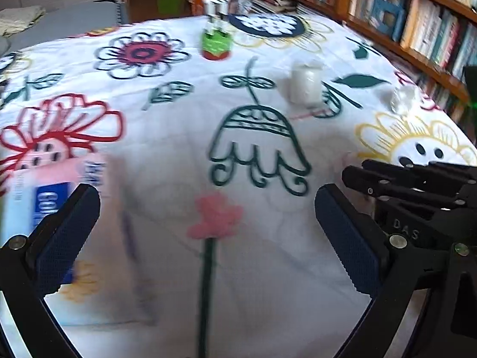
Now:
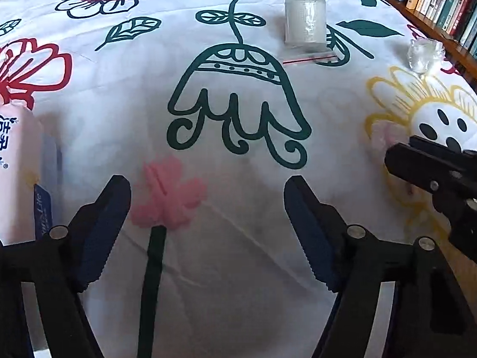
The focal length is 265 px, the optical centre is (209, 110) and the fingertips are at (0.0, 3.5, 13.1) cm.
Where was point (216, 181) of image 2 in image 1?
[247, 207]
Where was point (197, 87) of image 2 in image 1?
[227, 140]
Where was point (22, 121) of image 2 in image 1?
[111, 167]
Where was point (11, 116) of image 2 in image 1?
[101, 164]
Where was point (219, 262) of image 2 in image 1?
[253, 260]
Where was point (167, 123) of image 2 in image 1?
[208, 168]
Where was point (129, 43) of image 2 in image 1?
[170, 104]
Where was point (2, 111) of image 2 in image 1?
[92, 160]
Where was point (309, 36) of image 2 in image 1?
[308, 97]
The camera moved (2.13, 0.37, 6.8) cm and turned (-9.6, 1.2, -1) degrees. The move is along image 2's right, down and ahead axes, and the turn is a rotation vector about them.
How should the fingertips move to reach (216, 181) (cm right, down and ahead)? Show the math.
In image 1: (247, 207)
Lens distortion: too large to triangulate
Depth ≈ 14.5 cm
Right of the camera = (x - centre x) · depth / focal length = (216 - 209) · 14.5 / 265 = 0.4 cm
Down from the camera = (y - centre y) · depth / focal length = (181 - 110) · 14.5 / 265 = 3.9 cm
From the fingertips = (right, down, depth) - fingertips = (0.4, 3.9, 14.5) - (0.0, 3.5, 13.1) = (0.4, 0.4, 1.4) cm
Between the fingers? maybe
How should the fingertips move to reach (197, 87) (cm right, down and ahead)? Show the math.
In image 1: (227, 140)
Lens distortion: small
Without the rotation = (227, 140) rotated by (9.6, -1.2, 1) degrees = (221, 96)
Shift in x = 221 - 197 = 24 px
Pixels from centre = 221 - 209 = 12 px
Depth = (focal length · move right - pixels from centre · move ahead) / shift = (265 · 2.13 - 12 · 6.8) / 24 = (564.45 - 81.6) / 24 = 482.85 / 24 = 20.1 cm
Right of the camera = (x - centre x) · depth / focal length = (197 - 209) · 20.1 / 265 = -0.9 cm
Down from the camera = (y - centre y) · depth / focal length = (87 - 110) · 20.1 / 265 = -1.7 cm
From the fingertips = (right, down, depth) - fingertips = (-0.9, -1.7, 20.1) - (0.0, 3.5, 13.1) = (-0.9, -5.2, 7.0) cm
Between the fingers? no
